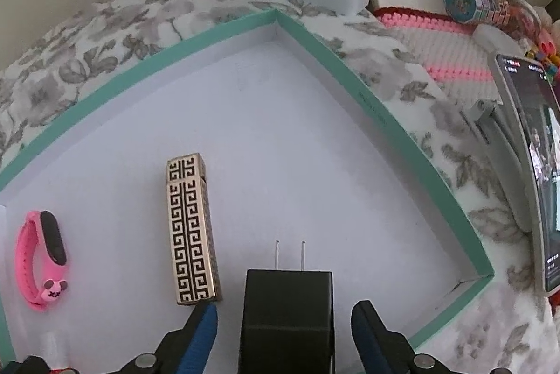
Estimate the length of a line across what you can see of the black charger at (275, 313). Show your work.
True size: about 3.7 cm
Edge pixels: (243, 313), (333, 314)
Size in the image = sqrt((333 - 243)^2 + (314 - 313)^2) = 90 px
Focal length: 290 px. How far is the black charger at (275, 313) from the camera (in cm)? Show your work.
Distance = focal length * true size / size in the image = 290 * 3.7 / 90 = 11.9 cm
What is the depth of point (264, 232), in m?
0.154
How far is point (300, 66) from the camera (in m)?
0.188
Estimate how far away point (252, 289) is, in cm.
11.9
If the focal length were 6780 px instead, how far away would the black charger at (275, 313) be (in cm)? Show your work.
Distance = focal length * true size / size in the image = 6780 * 3.7 / 90 = 278.7 cm
